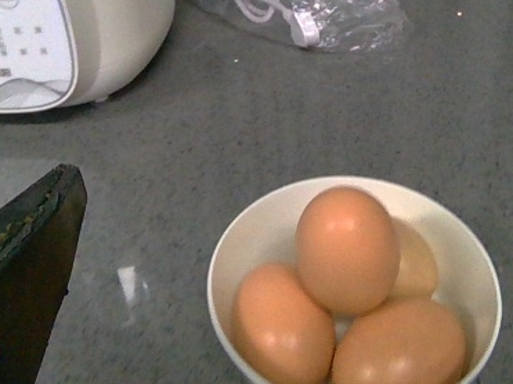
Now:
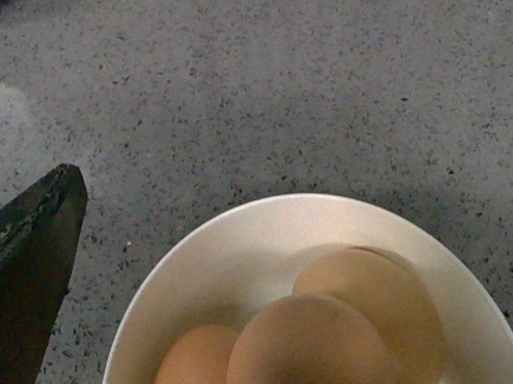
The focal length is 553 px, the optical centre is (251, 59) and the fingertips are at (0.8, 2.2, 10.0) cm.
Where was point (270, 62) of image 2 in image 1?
[297, 135]
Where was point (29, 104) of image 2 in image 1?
[118, 167]
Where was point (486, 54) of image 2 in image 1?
[455, 123]
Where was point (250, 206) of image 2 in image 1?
[295, 186]
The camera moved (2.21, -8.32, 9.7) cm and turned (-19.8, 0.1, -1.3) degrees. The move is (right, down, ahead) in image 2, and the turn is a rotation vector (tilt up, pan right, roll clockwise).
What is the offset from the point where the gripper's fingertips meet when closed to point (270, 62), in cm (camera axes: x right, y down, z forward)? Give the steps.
Match in image 1: (297, 135)
Lens distortion: small
With the camera's turn undone = (297, 135) rotated by (19.8, -0.1, 1.3) degrees = (297, -57)
Disparity in y = -57 - 62 = -119 px
Pixels from centre = -57 - 59 = -116 px
Depth = (focal length * move down - pixels from centre * move ahead) / disparity = (553 * (-8.32) - (-116) * 9.7) / (-119) = (-4600.96 - (-1125.2)) / (-119) = -3475.76 / (-119) = 29.2 cm
Right of the camera = (x - centre x) * depth / focal length = (270 - 251) * 29.2 / 553 = 1.0 cm
Down from the camera = (y - centre y) * depth / focal length = (62 - 59) * 29.2 / 553 = 0.2 cm
From the fingertips = (right, down, depth) - fingertips = (1.0, 0.2, 29.2) - (0.8, 2.2, 10.0) = (0.2, -2.0, 19.2) cm
If I closed now, would that point be between the fingertips? no
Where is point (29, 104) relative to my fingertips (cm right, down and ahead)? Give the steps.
Match in image 1: (118, 167)
Lens distortion: small
With the camera's turn undone = (118, 167) rotated by (19.8, -0.1, 1.3) degrees = (118, -29)
Disparity in y = -29 - 104 = -133 px
Pixels from centre = -29 - 59 = -88 px
Depth = (focal length * move down - pixels from centre * move ahead) / disparity = (553 * (-8.32) - (-88) * 9.7) / (-133) = (-4600.96 - (-853.6)) / (-133) = -3747.36 / (-133) = 28.2 cm
Right of the camera = (x - centre x) * depth / focal length = (29 - 251) * 28.2 / 553 = -11.3 cm
Down from the camera = (y - centre y) * depth / focal length = (104 - 59) * 28.2 / 553 = 2.3 cm
From the fingertips = (right, down, depth) - fingertips = (-11.3, 2.3, 28.2) - (0.8, 2.2, 10.0) = (-12.1, 0.1, 18.2) cm
If I closed now, would that point be between the fingertips? no
